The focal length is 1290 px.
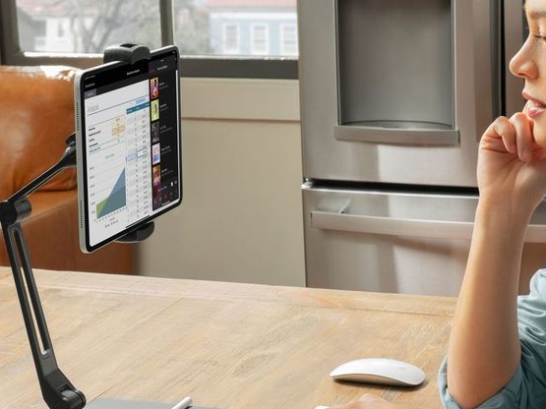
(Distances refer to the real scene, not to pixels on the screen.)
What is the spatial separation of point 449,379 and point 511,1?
1.63 m

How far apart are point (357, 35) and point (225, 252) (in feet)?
3.86

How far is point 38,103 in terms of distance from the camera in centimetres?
358

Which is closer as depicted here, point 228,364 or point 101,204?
point 101,204

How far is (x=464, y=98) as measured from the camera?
9.78 ft

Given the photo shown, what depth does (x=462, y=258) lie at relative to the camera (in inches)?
121

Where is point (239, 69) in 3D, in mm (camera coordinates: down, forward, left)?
(-415, 3991, 102)

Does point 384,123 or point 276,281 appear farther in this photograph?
point 276,281

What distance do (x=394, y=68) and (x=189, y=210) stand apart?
1204 millimetres

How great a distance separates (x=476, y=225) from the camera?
1470 millimetres

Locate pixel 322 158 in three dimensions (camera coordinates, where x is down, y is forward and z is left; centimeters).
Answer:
(-11, 320, -12)

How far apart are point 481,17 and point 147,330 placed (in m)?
1.42

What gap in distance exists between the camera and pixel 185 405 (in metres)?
1.50

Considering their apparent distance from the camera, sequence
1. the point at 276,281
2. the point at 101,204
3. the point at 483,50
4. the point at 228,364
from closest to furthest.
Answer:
the point at 101,204 → the point at 228,364 → the point at 483,50 → the point at 276,281

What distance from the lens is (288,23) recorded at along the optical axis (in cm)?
398

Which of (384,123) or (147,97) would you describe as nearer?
(147,97)

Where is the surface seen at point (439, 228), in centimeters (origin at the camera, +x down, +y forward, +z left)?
(6, 307, -40)

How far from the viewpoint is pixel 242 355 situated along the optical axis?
5.58 ft

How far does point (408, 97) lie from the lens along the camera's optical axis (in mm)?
3098

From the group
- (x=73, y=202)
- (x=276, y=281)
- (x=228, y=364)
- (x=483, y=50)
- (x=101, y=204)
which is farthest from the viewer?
(x=276, y=281)

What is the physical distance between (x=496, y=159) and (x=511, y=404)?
28cm

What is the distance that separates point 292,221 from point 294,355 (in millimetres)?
2308

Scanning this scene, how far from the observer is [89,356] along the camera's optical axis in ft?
5.61
